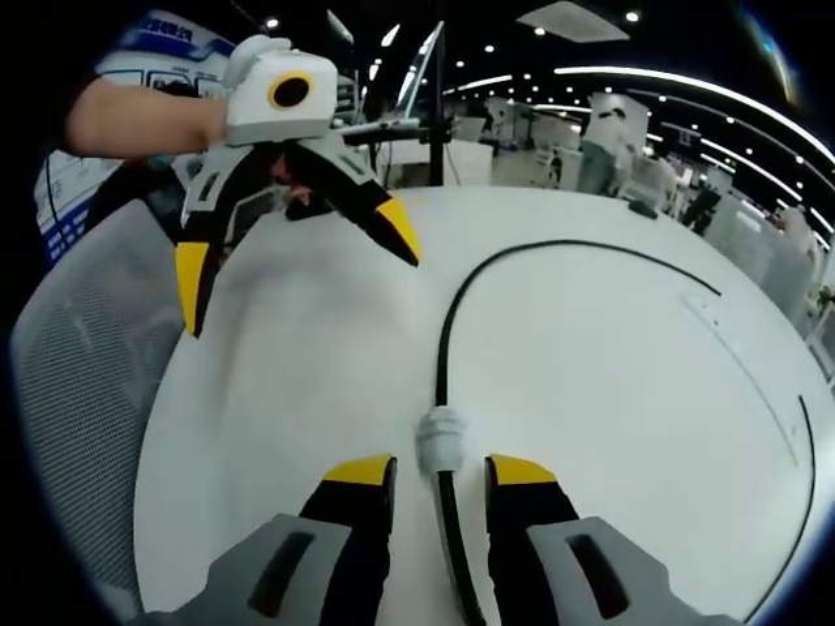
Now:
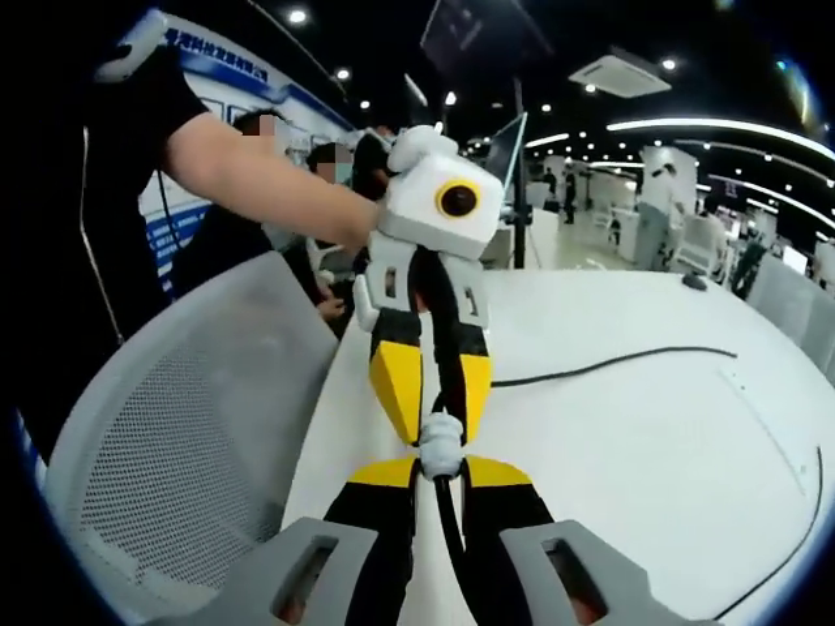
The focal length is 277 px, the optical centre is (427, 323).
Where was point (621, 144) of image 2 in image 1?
[569, 88]
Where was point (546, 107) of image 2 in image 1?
[489, 48]
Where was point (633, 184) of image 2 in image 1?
[578, 127]
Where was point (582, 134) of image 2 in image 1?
[527, 77]
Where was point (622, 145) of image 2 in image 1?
[570, 89]
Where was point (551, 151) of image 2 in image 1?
[492, 93]
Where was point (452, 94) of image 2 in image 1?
[388, 35]
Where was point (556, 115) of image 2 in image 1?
[499, 56]
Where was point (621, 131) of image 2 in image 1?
[569, 75]
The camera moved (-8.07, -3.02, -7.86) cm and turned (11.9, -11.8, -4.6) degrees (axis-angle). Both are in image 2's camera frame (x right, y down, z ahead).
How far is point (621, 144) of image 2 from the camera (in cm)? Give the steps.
In image 1: (569, 88)
Lens distortion: too large to triangulate
Estimated depth ≈ 355.8 cm
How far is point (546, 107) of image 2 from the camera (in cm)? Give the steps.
In image 1: (489, 48)
Lens distortion: too large to triangulate
Estimated depth ≈ 340.8 cm
